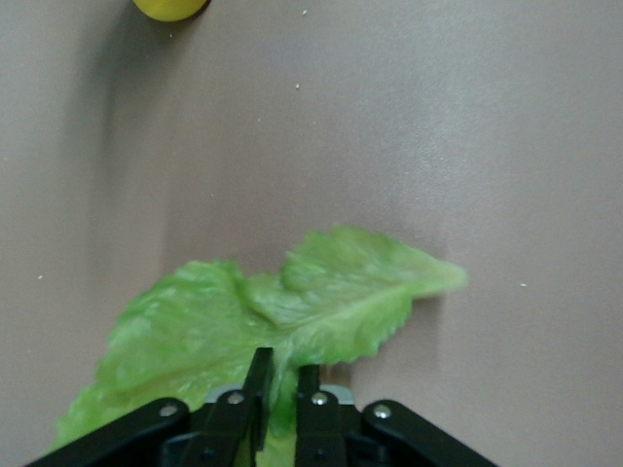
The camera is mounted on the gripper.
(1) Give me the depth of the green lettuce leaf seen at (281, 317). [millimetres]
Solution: About 158 millimeters
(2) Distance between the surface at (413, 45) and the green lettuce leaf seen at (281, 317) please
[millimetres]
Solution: About 148 millimeters
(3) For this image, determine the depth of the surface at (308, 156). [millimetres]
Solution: About 186 millimeters
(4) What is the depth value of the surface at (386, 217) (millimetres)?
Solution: About 176 millimeters
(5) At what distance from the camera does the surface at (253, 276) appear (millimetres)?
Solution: About 176 millimeters
